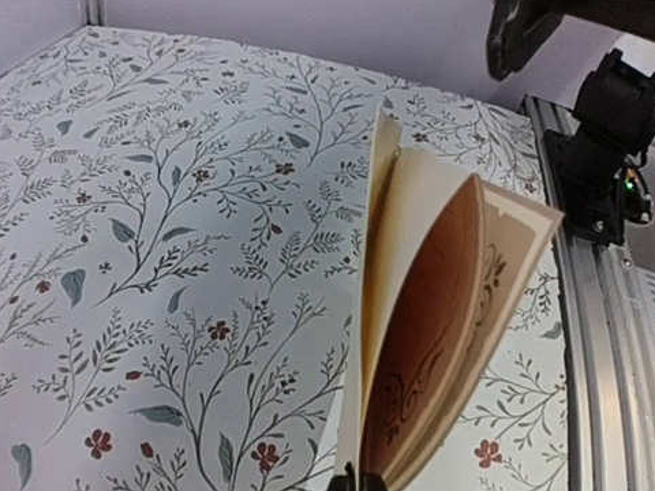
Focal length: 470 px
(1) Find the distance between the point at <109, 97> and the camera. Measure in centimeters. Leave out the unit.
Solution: 48
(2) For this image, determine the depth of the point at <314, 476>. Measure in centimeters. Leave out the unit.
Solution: 23
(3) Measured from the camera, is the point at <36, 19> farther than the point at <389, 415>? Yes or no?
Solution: Yes
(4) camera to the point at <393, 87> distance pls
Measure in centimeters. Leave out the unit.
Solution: 57
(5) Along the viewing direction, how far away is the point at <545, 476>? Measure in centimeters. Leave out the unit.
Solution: 24
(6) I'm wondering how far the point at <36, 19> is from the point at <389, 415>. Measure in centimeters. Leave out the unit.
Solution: 76
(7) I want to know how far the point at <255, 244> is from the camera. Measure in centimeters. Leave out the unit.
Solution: 35
